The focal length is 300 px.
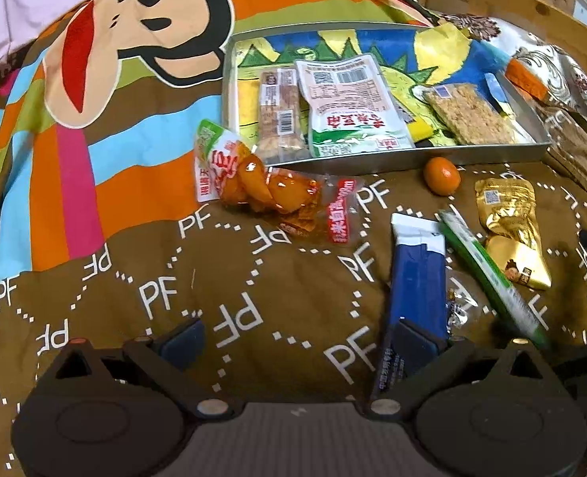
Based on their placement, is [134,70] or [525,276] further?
[134,70]

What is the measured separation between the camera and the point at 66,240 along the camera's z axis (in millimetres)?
202

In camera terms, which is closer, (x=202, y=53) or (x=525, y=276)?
(x=525, y=276)

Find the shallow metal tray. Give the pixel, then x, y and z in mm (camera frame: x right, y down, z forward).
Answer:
(476, 155), at (168, -78, 226)

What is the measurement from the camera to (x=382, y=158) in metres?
0.226

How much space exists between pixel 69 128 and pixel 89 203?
12.1 cm

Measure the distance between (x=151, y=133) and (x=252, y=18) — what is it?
0.767 feet

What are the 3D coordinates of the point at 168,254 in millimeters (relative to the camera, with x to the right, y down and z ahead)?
(-97, 12, 213)

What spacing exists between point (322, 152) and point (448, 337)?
0.574ft

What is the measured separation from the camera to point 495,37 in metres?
0.301

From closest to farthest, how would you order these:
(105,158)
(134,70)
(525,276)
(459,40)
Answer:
1. (525,276)
2. (105,158)
3. (134,70)
4. (459,40)

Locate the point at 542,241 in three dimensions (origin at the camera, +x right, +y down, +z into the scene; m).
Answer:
(0.208, 0.000, 0.181)

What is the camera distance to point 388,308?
169mm

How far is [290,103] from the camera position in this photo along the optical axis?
0.252 m

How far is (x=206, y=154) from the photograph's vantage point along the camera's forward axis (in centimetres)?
20.7

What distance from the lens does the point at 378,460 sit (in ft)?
0.134

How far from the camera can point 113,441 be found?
4.0 centimetres

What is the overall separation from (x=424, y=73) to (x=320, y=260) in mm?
300
